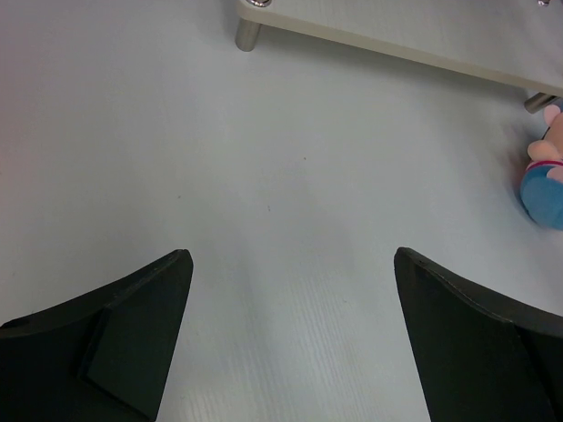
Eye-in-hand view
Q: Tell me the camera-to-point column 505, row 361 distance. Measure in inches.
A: 2.7 inches
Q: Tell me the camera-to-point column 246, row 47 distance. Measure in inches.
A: 15.9 inches
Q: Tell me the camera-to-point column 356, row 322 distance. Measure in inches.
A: 13.3 inches
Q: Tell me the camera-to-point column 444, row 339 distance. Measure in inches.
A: 3.9 inches
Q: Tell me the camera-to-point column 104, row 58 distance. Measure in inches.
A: 13.8 inches
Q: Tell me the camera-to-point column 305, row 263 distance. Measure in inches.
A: 13.5 inches
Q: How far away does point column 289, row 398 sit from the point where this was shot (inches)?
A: 11.7 inches
